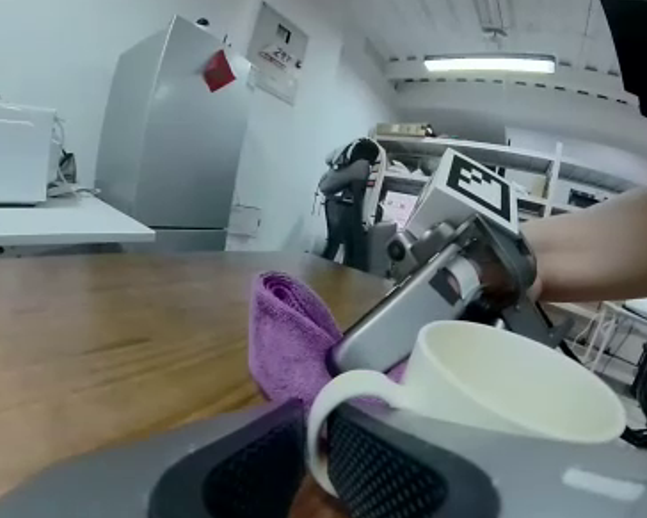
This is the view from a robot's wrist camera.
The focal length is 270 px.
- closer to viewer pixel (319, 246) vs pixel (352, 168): pixel (352, 168)
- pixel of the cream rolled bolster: no cream rolled bolster visible
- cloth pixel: (292, 337)
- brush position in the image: no brush in this image
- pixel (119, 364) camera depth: 16.3 centimetres
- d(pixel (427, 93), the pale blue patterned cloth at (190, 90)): pale blue patterned cloth not found
